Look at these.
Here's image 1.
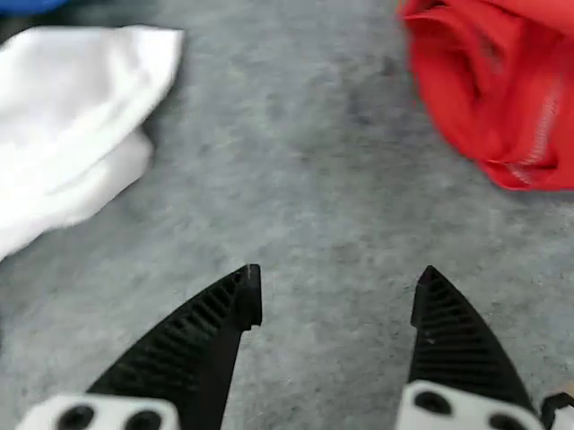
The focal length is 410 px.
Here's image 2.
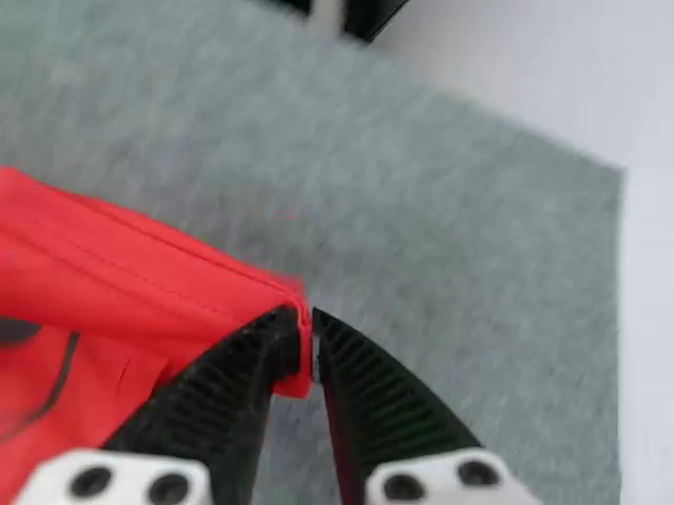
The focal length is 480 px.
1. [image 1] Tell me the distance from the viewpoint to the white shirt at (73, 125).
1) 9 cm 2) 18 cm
2
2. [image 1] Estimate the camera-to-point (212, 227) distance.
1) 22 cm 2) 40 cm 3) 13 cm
1
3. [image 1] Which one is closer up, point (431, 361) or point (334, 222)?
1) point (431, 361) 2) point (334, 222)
1
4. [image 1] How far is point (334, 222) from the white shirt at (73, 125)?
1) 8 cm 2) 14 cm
2
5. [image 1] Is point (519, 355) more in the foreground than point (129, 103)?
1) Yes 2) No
2
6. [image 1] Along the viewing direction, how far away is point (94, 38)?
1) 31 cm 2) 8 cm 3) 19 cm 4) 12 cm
3
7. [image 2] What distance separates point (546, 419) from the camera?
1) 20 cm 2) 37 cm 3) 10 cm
2
